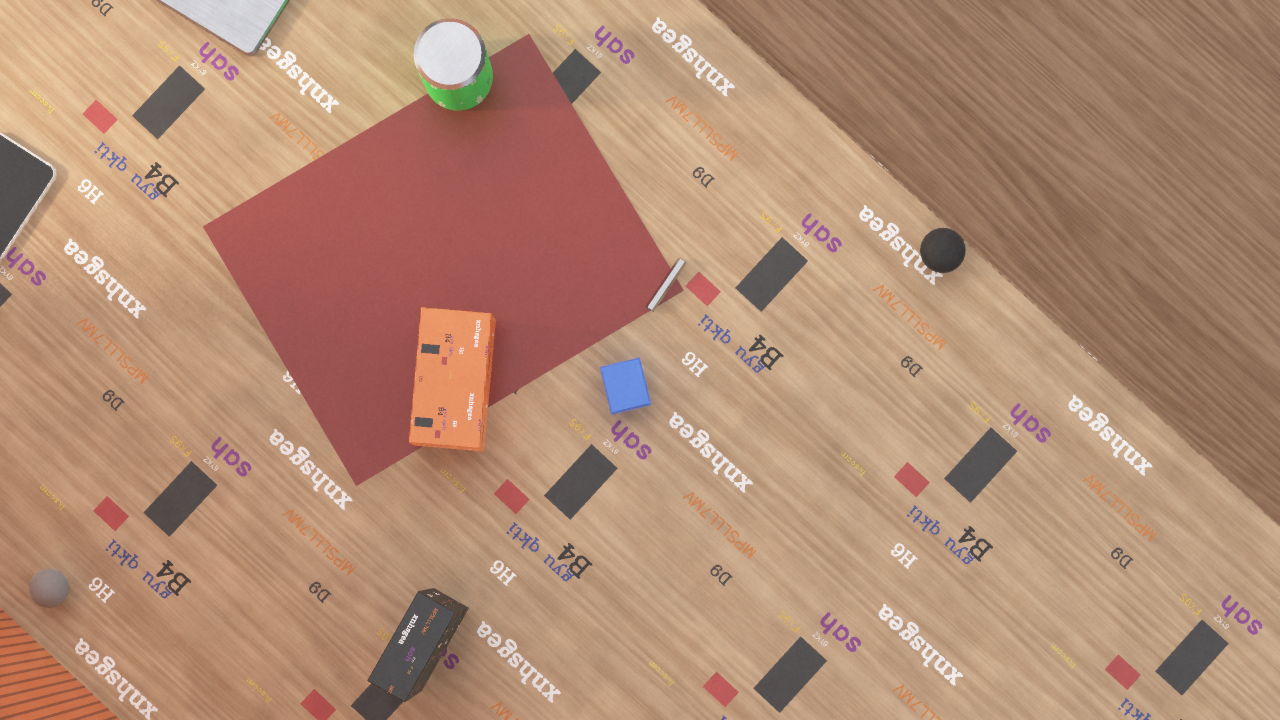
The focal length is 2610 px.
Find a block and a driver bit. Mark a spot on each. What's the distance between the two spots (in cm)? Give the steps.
Block: at (625, 386), depth ≈ 245.6 cm
Driver bit: at (666, 284), depth ≈ 247.8 cm
Offset in the image plane ≈ 10.4 cm
Depth offset = 247.8 − 245.6 = 2.2 cm
Total distance = √(offset in the image plane² + depth offset²) = √(10.4² + 2.2²) = 10.6 cm
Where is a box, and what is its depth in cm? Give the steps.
Location: (452, 379)
Edges: (446, 447), (458, 311)
Size in the image = √((458 − 446)² + (447 − 311)²) = 137 px
Physical size ≈ 12.5 cm
Distance = focal length × physical size ÷ size in the image = 2610 × 12.5 ÷ 137 = 238.1 cm
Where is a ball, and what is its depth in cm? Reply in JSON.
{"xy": [49, 588], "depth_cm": 243.0}
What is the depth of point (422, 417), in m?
2.404
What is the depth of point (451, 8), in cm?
250.6
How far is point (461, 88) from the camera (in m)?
2.384
